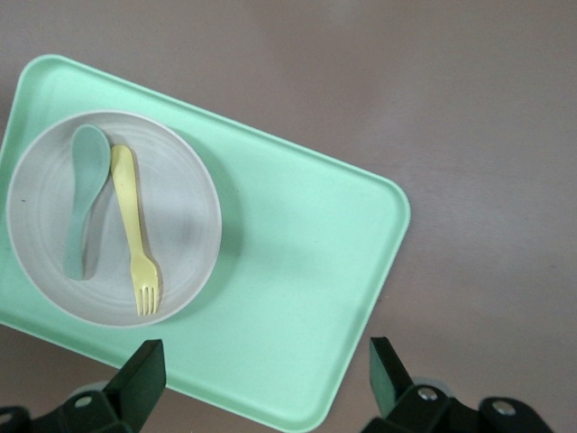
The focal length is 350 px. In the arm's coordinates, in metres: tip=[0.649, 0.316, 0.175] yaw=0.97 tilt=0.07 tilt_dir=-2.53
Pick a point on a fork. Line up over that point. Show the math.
Fork: pixel (142, 268)
Going straight down, the gripper lands at: (290, 264)
Error right in the picture ~ -0.141 m
Error up in the picture ~ -0.002 m
Picture right, in the arm's axes = (cos(yaw), sin(yaw)) = (cos(0.97), sin(0.97)) = (0.565, 0.825)
Picture up, in the arm's axes = (-sin(yaw), cos(yaw)) = (-0.825, 0.565)
Move = error right * picture right + error up * picture up = -0.141 * (0.565, 0.825) + (-0.002) * (-0.825, 0.565) = (-0.078, -0.117) m
New position = tip + move = (0.649, 0.316) + (-0.078, -0.117) = (0.571, 0.199) m
Distance to move = sqrt((-0.078)**2 + (-0.117)**2) = 0.141 m
Already lined up (within 0.02 m)? 0.141 >= 0.02, so no
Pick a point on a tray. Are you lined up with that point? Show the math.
Tray: pixel (261, 347)
Going straight down, the gripper lands at: (290, 264)
Error right in the picture ~ -0.029 m
Error up in the picture ~ -0.084 m
Picture right, in the arm's axes = (cos(yaw), sin(yaw)) = (cos(0.97), sin(0.97)) = (0.565, 0.825)
Picture up, in the arm's axes = (-sin(yaw), cos(yaw)) = (-0.825, 0.565)
Move = error right * picture right + error up * picture up = -0.029 * (0.565, 0.825) + (-0.084) * (-0.825, 0.565) = (0.053, -0.071) m
New position = tip + move = (0.649, 0.316) + (0.053, -0.071) = (0.702, 0.245) m
Distance to move = sqrt(0.053**2 + (-0.071)**2) = 0.089 m
Lined up (within 0.02 m)? 0.089 >= 0.02, so no
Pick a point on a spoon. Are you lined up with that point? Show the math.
Spoon: pixel (91, 148)
Going straight down, the gripper lands at: (290, 264)
Error right in the picture ~ -0.175 m
Error up in the picture ~ 0.110 m
Picture right, in the arm's axes = (cos(yaw), sin(yaw)) = (cos(0.97), sin(0.97)) = (0.565, 0.825)
Picture up, in the arm's axes = (-sin(yaw), cos(yaw)) = (-0.825, 0.565)
Move = error right * picture right + error up * picture up = -0.175 * (0.565, 0.825) + 0.110 * (-0.825, 0.565) = (-0.190, -0.082) m
New position = tip + move = (0.649, 0.316) + (-0.190, -0.082) = (0.459, 0.234) m
Distance to move = sqrt((-0.190)**2 + (-0.082)**2) = 0.207 m
Lined up (within 0.02 m)? 0.207 >= 0.02, so no
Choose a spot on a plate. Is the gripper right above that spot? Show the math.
Plate: pixel (181, 223)
Going straight down, the gripper lands at: (290, 264)
Error right in the picture ~ -0.103 m
Error up in the picture ~ 0.040 m
Picture right, in the arm's axes = (cos(yaw), sin(yaw)) = (cos(0.97), sin(0.97)) = (0.565, 0.825)
Picture up, in the arm's axes = (-sin(yaw), cos(yaw)) = (-0.825, 0.565)
Move = error right * picture right + error up * picture up = -0.103 * (0.565, 0.825) + 0.040 * (-0.825, 0.565) = (-0.091, -0.062) m
New position = tip + move = (0.649, 0.316) + (-0.091, -0.062) = (0.558, 0.254) m
Distance to move = sqrt((-0.091)**2 + (-0.062)**2) = 0.110 m
Lined up (within 0.02 m)? 0.110 >= 0.02, so no
